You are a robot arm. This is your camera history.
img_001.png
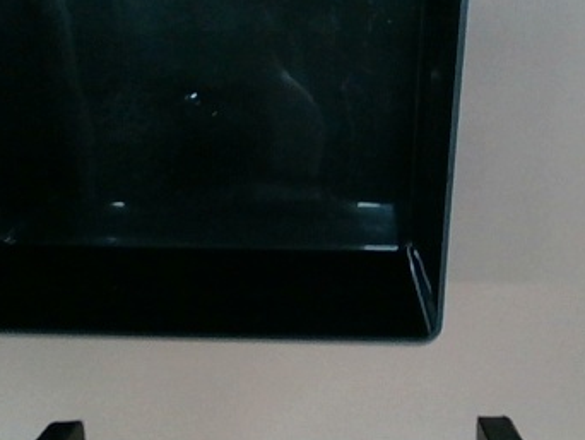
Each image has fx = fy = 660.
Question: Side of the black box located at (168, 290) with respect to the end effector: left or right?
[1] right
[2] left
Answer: 2

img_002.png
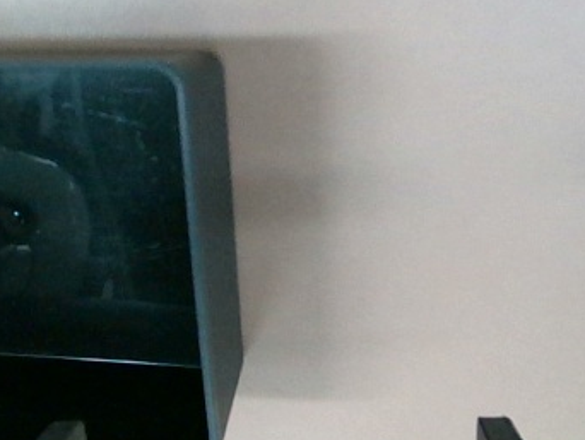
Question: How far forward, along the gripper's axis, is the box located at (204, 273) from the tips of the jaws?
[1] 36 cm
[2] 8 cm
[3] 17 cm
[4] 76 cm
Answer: 3

